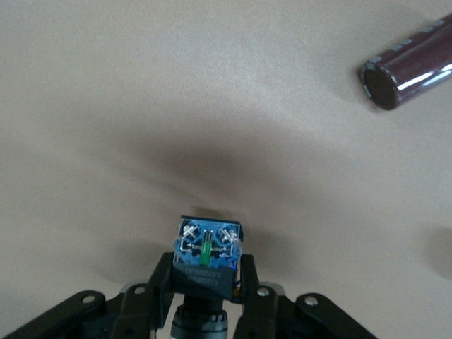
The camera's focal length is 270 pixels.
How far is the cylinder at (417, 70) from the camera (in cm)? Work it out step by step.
Physical size: about 2.9 cm
Edges: (401, 40), (428, 89)
Size in the image = sqrt((428 - 401)^2 + (89 - 40)^2) = 56 px
Depth = focal length * physical size / size in the image = 270 * 2.9 / 56 = 14.0 cm
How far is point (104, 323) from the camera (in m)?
0.105
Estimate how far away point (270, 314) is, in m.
0.101
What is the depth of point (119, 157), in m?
0.174
